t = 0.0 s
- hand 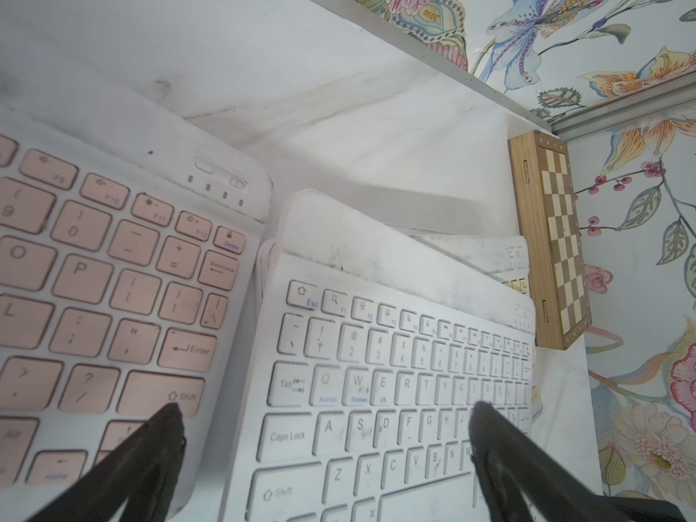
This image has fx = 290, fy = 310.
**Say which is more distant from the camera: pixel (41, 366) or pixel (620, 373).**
Pixel (620, 373)

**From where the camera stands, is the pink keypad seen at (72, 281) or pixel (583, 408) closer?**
The pink keypad seen at (72, 281)

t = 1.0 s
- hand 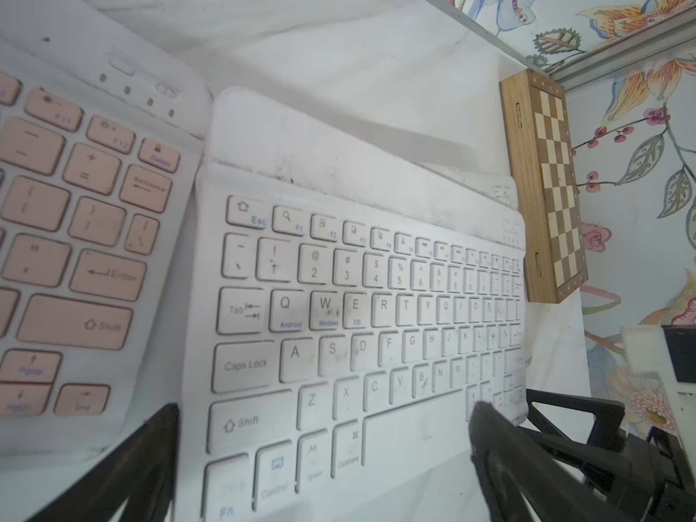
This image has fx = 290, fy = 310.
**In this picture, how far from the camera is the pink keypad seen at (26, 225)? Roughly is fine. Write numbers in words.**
Nine centimetres

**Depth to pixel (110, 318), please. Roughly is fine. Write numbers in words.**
Ten centimetres

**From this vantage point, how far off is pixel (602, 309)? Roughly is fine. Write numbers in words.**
Fifty-four centimetres

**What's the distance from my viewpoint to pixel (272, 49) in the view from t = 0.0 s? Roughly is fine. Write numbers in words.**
Sixteen centimetres

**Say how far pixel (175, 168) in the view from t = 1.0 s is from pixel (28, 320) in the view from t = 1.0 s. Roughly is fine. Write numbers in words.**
Seven centimetres

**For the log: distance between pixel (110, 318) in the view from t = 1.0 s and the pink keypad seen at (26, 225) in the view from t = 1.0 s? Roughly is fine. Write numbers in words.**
Four centimetres

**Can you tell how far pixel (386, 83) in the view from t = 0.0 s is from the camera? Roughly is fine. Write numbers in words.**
Twenty-three centimetres

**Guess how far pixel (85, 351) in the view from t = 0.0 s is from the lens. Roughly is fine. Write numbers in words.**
Ten centimetres

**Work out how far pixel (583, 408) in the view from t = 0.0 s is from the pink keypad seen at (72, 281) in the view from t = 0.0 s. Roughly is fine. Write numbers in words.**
Sixty-three centimetres

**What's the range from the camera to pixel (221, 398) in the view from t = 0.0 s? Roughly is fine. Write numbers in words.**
Thirteen centimetres

